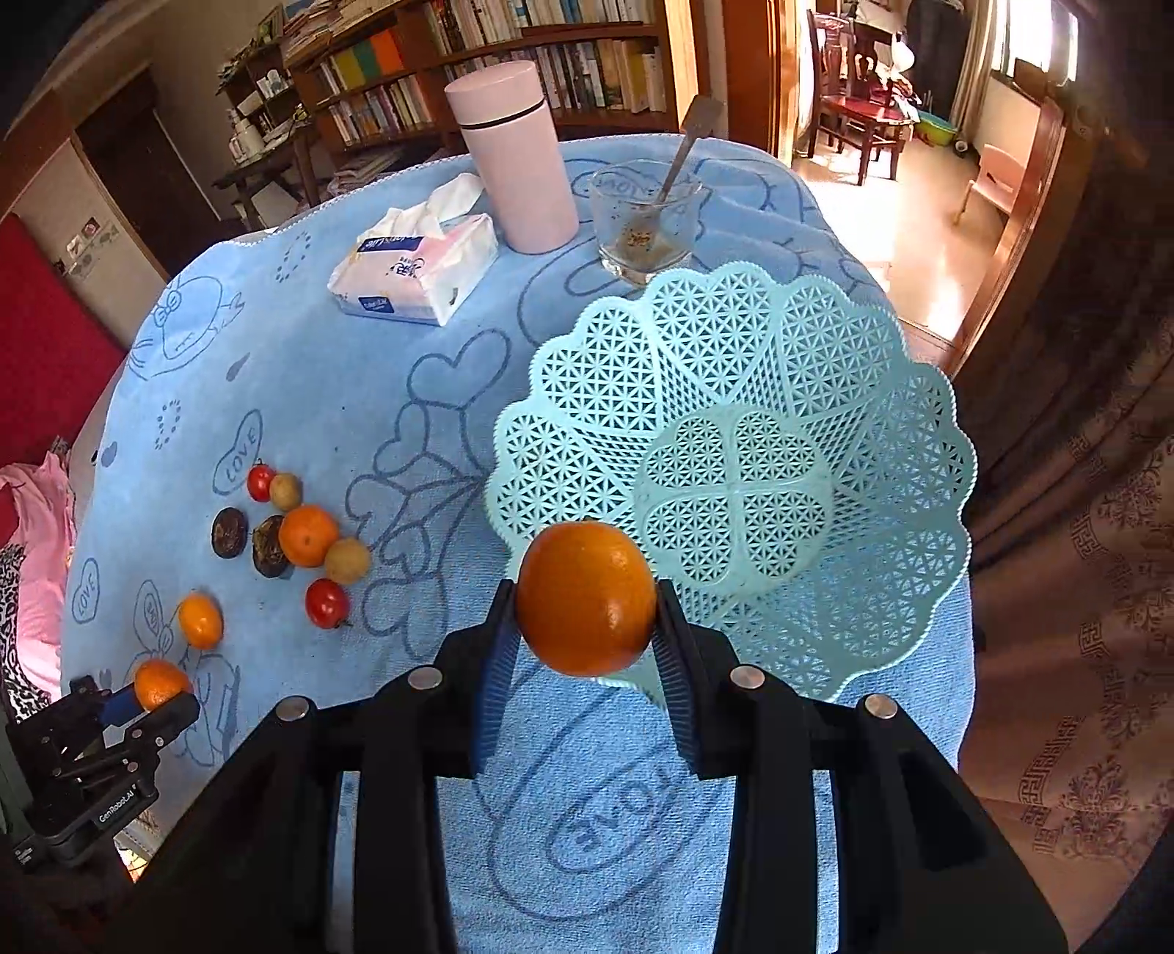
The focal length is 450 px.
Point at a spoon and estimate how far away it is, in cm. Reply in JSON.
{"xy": [646, 219], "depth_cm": 23.9}
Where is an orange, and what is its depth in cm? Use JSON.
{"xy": [585, 579], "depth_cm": 10.4}
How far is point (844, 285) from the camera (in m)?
0.248
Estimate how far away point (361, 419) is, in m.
0.286
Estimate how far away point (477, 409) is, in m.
0.269
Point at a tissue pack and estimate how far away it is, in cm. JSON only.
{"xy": [412, 271], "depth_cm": 28.1}
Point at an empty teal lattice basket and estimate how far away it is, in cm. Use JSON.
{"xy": [734, 410], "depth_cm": 23.0}
